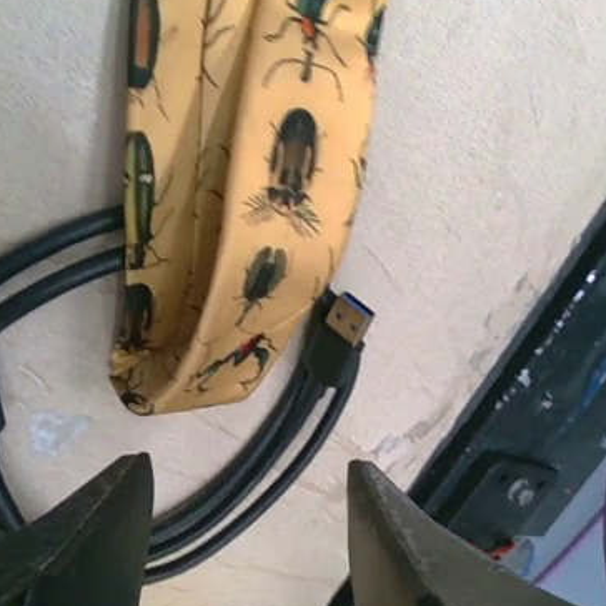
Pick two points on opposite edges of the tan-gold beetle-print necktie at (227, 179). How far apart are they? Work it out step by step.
Real span: about 5.5 cm
Opposite edges: (123, 174), (359, 187)
Span in pixels = sqrt((359 - 123)^2 + (187 - 174)^2) = 236 px
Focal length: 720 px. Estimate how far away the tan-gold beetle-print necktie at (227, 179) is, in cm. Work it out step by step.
Distance = focal length * real span / span in pixels = 720 * 5.5 / 236 = 16.8 cm
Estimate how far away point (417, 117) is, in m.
0.213
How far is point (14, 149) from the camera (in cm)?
15.8
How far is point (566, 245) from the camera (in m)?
0.292
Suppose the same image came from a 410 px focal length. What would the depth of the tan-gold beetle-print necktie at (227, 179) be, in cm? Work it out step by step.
Distance = focal length * real span / span in pixels = 410 * 5.5 / 236 = 9.6 cm
